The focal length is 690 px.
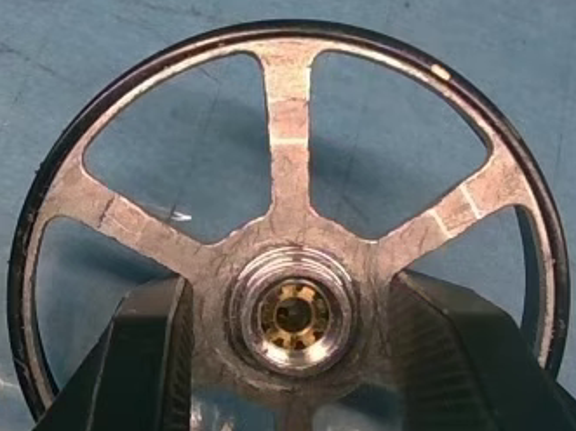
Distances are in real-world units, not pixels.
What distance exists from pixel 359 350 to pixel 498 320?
0.023 metres

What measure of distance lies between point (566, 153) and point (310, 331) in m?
0.111

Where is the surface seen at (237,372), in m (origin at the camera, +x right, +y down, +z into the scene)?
(-0.007, 0.023, 0.099)

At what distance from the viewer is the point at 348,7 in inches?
7.08

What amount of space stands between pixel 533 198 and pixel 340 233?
0.028 m

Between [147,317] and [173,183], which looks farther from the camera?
[173,183]

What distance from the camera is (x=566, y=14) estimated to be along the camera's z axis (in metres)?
0.202

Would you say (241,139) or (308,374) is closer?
(308,374)

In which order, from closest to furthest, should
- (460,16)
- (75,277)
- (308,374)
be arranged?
(308,374)
(75,277)
(460,16)

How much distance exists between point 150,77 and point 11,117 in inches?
2.60

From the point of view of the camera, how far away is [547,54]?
19.4cm

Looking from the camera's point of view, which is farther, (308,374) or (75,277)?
(75,277)

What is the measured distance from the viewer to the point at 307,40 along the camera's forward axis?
0.096 meters

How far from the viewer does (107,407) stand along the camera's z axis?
68 mm

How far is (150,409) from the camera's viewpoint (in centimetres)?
6.7

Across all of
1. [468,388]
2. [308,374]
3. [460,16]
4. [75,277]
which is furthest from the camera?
[460,16]

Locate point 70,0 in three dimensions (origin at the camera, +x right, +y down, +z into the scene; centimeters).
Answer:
(-5.2, -5.1, 15.9)

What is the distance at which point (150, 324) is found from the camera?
0.078 meters

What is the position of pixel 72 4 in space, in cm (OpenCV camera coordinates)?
(-5.1, -5.0, 15.9)

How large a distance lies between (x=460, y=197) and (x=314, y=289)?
0.081 feet

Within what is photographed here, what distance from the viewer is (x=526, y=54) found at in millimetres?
192

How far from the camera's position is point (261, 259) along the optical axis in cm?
9.8
